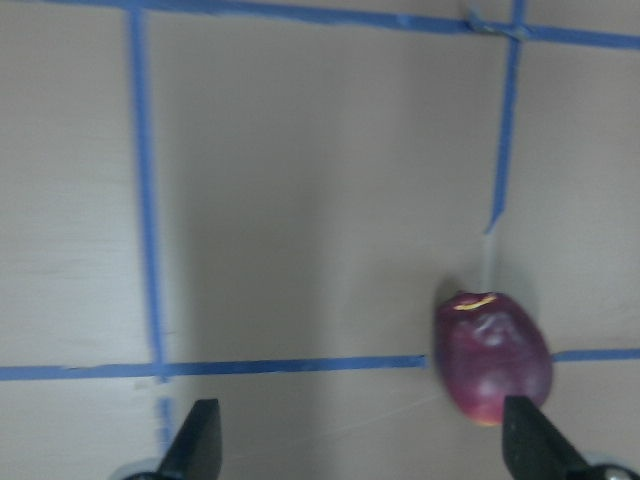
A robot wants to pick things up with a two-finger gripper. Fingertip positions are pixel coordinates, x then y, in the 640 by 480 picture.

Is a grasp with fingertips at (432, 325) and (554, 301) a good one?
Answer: No

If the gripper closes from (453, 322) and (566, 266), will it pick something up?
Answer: No

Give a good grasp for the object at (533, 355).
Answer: [[431, 379], [551, 335]]

